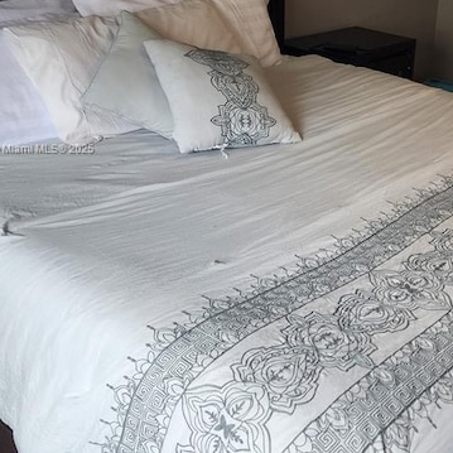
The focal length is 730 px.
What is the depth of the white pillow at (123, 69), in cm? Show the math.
Endpoints: (124, 12), (145, 131)
Actual size ≈ 36.0 cm
Size in pixels = √((145 − 124)² + (131 − 12)²) = 121 px
Distance = focal length × actual size ÷ size in pixels = 730 × 36.0 ÷ 121 = 217.2 cm
